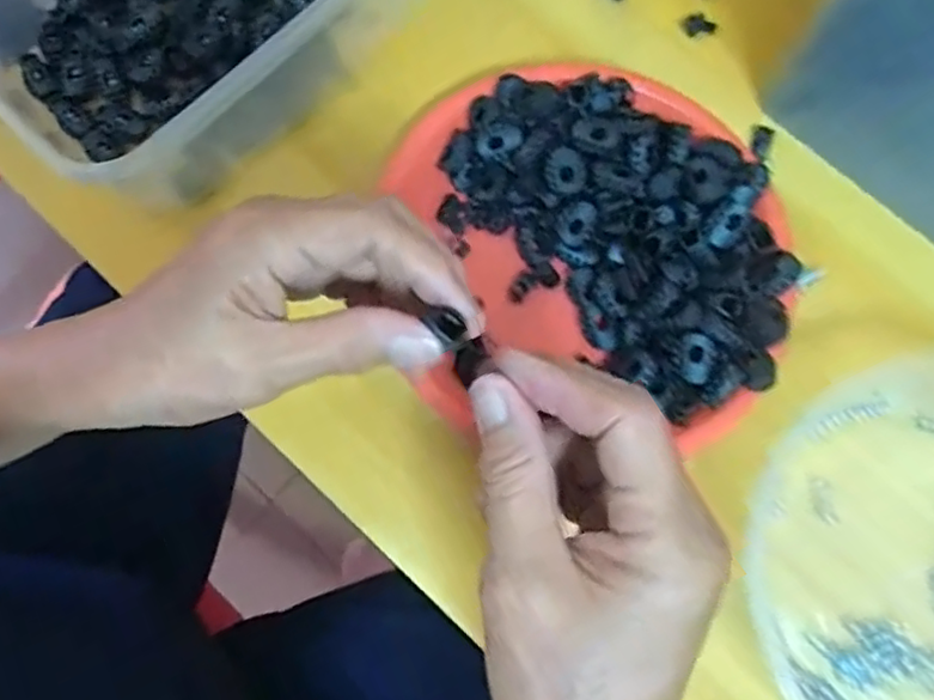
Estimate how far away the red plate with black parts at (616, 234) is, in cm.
34.2
